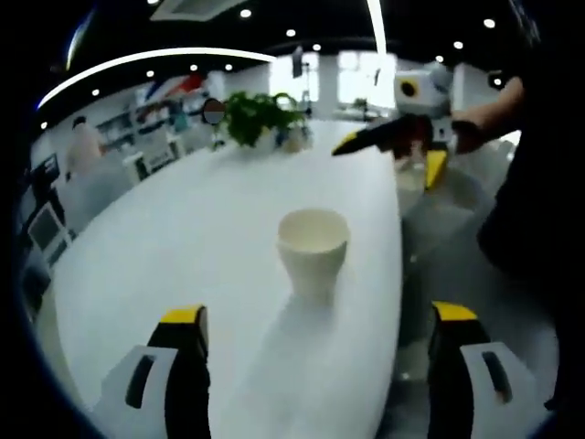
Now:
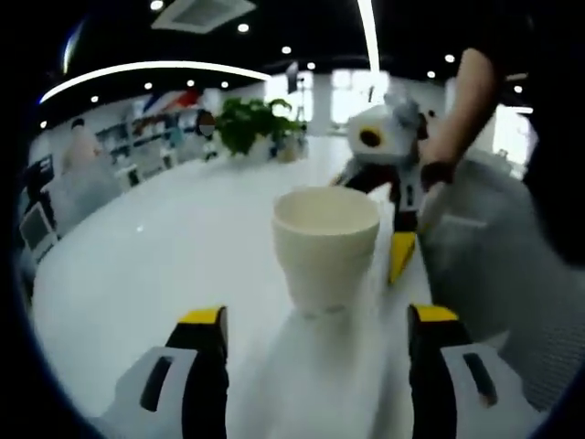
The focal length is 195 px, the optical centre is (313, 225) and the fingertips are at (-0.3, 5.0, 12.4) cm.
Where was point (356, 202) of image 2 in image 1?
[334, 223]
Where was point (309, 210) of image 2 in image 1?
[303, 230]
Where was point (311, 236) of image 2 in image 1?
[301, 252]
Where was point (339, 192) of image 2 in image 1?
[324, 214]
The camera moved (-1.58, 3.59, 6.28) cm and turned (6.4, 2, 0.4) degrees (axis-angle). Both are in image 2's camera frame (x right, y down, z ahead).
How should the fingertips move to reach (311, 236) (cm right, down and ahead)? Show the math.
Match in image 1: (301, 252)
Lens distortion: small
With the camera's turn undone = (301, 252) rotated by (-6.4, -2, -0.4) degrees = (294, 275)
Disparity in y = 275 − 236 = 39 px
Pixels from centre = 275 − 225 = 50 px
Depth = (focal length × move down − pixels from centre × move ahead) ÷ disparity = (195 × 3.59 − 50 × 6.28) ÷ 39 = (700.05 − 314) ÷ 39 = 386.05 ÷ 39 = 9.9 cm
Right of the camera = (x − centre x) × depth ÷ focal length = (311 − 313) × 9.9 ÷ 195 = -0.1 cm
Down from the camera = (y − centre y) × depth ÷ focal length = (236 − 225) × 9.9 ÷ 195 = 0.6 cm
Offset = (right, down, depth) − fingertips = (-0.1, 0.6, 9.9) − (-0.3, 5.0, 12.4) = (0.2, -4.4, -2.5) cm
Would the fingertips close on that exact spot? no
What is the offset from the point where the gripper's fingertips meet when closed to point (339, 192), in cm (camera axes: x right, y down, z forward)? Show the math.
Match in image 1: (324, 214)
Lens distortion: small
With the camera's turn undone = (324, 214) rotated by (-6.4, -2, -0.4) degrees = (317, 236)
Disparity in y = 236 − 192 = 44 px
Pixels from centre = 236 − 225 = 11 px
Depth = (focal length × move down − pixels from centre × move ahead) ÷ disparity = (195 × 3.59 − 11 × 6.28) ÷ 44 = (700.05 − 69.08) ÷ 44 = 630.97 ÷ 44 = 14.3 cm
Right of the camera = (x − centre x) × depth ÷ focal length = (339 − 313) × 14.3 ÷ 195 = 1.9 cm
Down from the camera = (y − centre y) × depth ÷ focal length = (192 − 225) × 14.3 ÷ 195 = -2.4 cm
Offset = (right, down, depth) − fingertips = (1.9, -2.4, 14.3) − (-0.3, 5.0, 12.4) = (2.2, -7.4, 1.9) cm
Would the fingertips close on that exact spot? no
